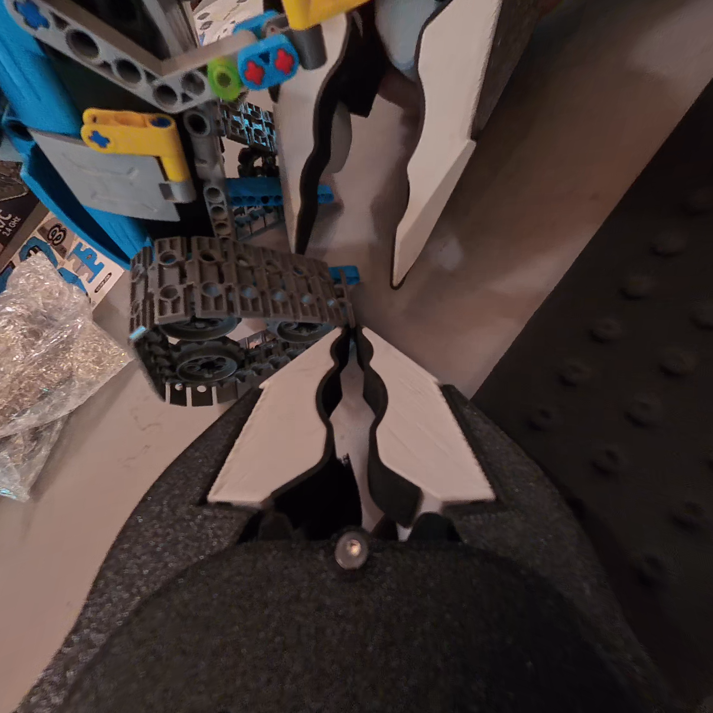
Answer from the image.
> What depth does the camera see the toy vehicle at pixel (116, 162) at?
0.086 meters.
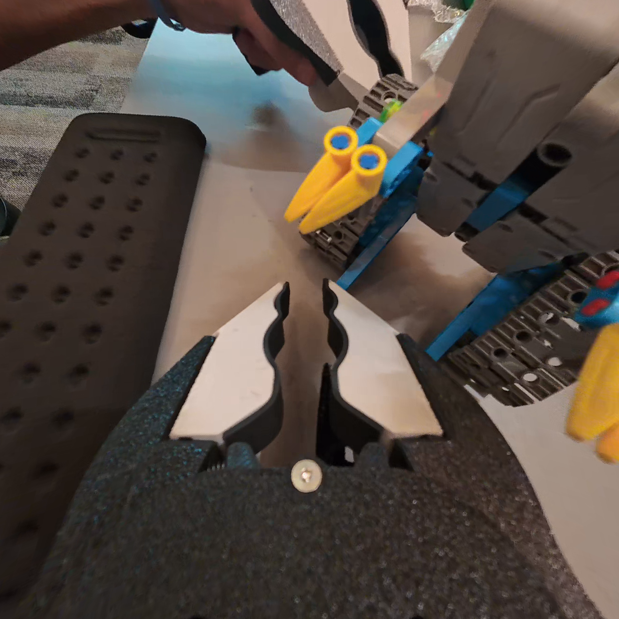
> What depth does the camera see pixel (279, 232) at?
0.190 meters.
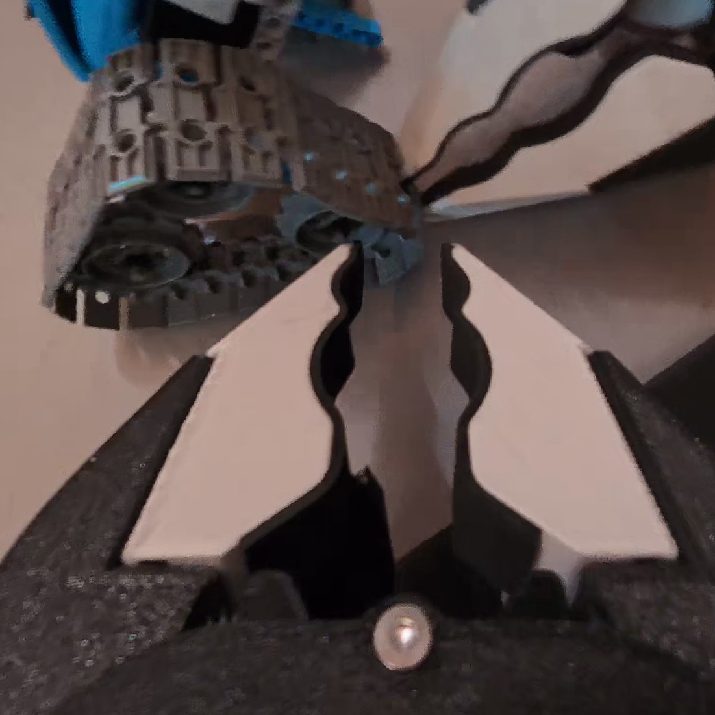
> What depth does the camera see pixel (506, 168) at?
0.150 meters.
